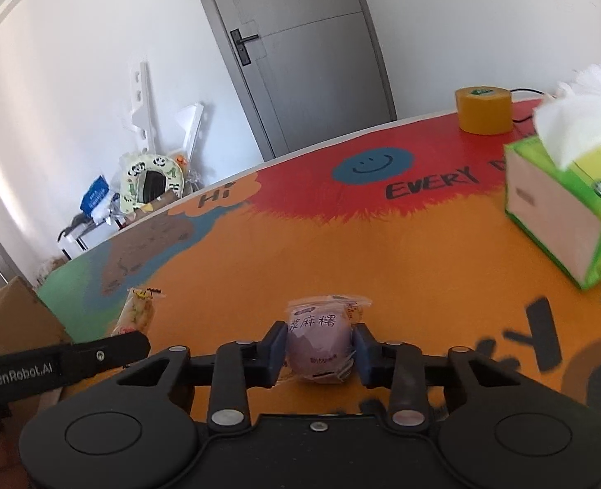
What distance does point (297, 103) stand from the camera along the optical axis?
1654 millimetres

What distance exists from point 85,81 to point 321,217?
1973 millimetres

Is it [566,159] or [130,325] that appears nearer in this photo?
[566,159]

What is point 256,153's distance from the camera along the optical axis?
178.9cm

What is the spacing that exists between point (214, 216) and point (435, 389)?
12.25 inches

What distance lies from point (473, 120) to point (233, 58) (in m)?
1.558

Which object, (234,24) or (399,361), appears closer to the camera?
(399,361)

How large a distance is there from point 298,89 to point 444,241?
1.666m

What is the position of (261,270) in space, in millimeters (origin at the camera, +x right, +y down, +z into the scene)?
(-31, 21, 246)

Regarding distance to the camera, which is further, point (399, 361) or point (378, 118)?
point (378, 118)

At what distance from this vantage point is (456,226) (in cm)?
21.0

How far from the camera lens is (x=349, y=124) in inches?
69.17

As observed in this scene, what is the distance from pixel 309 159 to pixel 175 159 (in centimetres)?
136.7

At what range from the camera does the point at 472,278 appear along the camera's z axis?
0.551 feet

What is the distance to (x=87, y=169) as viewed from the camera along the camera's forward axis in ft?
5.445

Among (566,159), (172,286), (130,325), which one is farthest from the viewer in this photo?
(172,286)

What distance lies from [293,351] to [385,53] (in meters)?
1.794

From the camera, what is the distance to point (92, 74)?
1.333m

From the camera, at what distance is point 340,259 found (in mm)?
225

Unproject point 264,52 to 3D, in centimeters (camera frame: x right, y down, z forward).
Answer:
(-21.2, -105.9, 146.3)

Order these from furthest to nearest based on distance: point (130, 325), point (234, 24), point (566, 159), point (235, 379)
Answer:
point (234, 24), point (130, 325), point (566, 159), point (235, 379)

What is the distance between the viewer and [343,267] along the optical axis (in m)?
0.217

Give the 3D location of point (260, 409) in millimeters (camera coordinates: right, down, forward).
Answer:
(-23, 89, 149)
